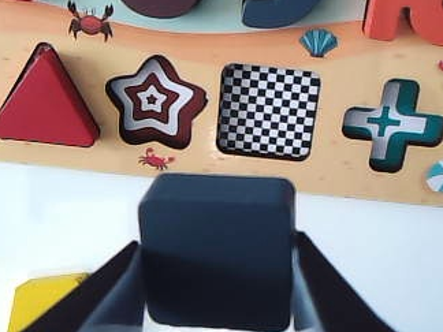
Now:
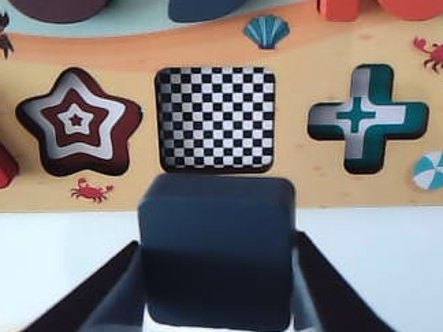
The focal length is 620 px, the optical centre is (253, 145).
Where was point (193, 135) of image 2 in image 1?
[245, 123]
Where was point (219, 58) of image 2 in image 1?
[276, 60]
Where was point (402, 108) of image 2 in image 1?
[423, 120]
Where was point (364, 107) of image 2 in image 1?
[391, 115]
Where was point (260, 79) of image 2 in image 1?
[307, 82]
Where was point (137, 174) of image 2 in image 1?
[195, 150]
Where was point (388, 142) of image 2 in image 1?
[409, 147]
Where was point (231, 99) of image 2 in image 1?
[281, 96]
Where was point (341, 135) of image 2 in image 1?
[369, 137]
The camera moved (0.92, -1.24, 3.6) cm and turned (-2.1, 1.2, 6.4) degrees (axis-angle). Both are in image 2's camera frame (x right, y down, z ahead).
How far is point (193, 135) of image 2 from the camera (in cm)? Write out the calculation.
Match in image 1: (245, 123)
Lens distortion: small
With the camera's turn undone = (245, 123) rotated by (2.1, -1.2, -6.4) degrees = (228, 102)
Parallax in x = 228 - 193 = 35 px
Pixels from centre = 228 - 253 = -25 px
Depth = (focal length * move right - pixels from centre * move ahead) / parallax = (620 * 0.92 - (-25) * 3.6) / 35 = (570.4 - (-90)) / 35 = 660.4 / 35 = 18.9 cm
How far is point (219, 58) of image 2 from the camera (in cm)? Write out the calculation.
Match in image 1: (276, 60)
Lens distortion: small
With the camera's turn undone = (276, 60) rotated by (2.1, -1.2, -6.4) degrees = (252, 35)
Parallax in x = 252 - 219 = 33 px
Pixels from centre = 252 - 253 = -1 px
Depth = (focal length * move right - pixels from centre * move ahead) / parallax = (620 * 0.92 - (-1) * 3.6) / 33 = (570.4 - (-3.6)) / 33 = 574 / 33 = 17.4 cm
